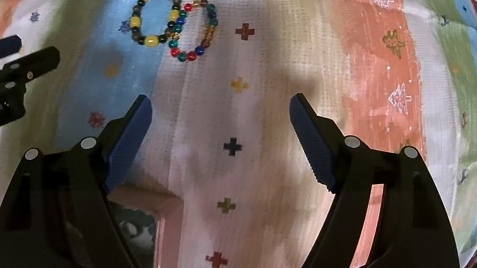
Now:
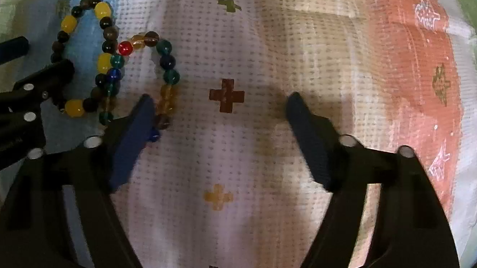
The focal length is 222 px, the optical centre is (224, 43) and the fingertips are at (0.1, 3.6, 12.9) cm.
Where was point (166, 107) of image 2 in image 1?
[210, 37]
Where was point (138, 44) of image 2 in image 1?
[196, 5]
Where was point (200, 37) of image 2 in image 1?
[231, 2]
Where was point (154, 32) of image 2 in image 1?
out of view
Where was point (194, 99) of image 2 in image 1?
[226, 33]
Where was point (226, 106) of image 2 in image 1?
[244, 37]
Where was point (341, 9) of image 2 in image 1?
out of view
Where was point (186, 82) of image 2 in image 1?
[222, 25]
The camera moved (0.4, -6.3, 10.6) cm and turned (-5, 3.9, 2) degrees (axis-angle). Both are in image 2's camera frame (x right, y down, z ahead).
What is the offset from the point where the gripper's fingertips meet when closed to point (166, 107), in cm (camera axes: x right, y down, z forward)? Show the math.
In image 1: (210, 37)
Lens distortion: small
With the camera's turn undone = (210, 37) rotated by (5, -3.9, -2) degrees = (194, 18)
Shift in y = 18 - 107 = -89 px
Pixels from centre = 18 - 43 = -25 px
Depth = (focal length * move down - pixels from centre * move ahead) / shift = (222 * (-6.3) - (-25) * 10.6) / (-89) = (-1398.6 - (-265)) / (-89) = -1133.6 / (-89) = 12.7 cm
Right of the camera: about -3.5 cm
Down from the camera: about 3.9 cm
From the fingertips = (right, down, depth) - fingertips = (-3.5, 3.9, 12.7) - (0.1, 3.6, 12.9) = (-3.6, 0.3, -0.2) cm
Is that point where the fingertips would close? maybe
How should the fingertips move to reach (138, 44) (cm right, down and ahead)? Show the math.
In image 1: (196, 5)
Lens distortion: small
With the camera's turn undone = (196, 5) rotated by (5, -3.9, -2) degrees = (178, -15)
Shift in y = -15 - 44 = -59 px
Pixels from centre = -15 - 43 = -58 px
Depth = (focal length * move down - pixels from centre * move ahead) / shift = (222 * (-6.3) - (-58) * 10.6) / (-59) = (-1398.6 - (-614.8)) / (-59) = -783.8 / (-59) = 13.3 cm
Right of the camera: about -5.4 cm
Down from the camera: about 0.1 cm
From the fingertips = (right, down, depth) - fingertips = (-5.4, 0.1, 13.3) - (0.1, 3.6, 12.9) = (-5.5, -3.5, 0.4) cm
Is that point where the fingertips would close? no
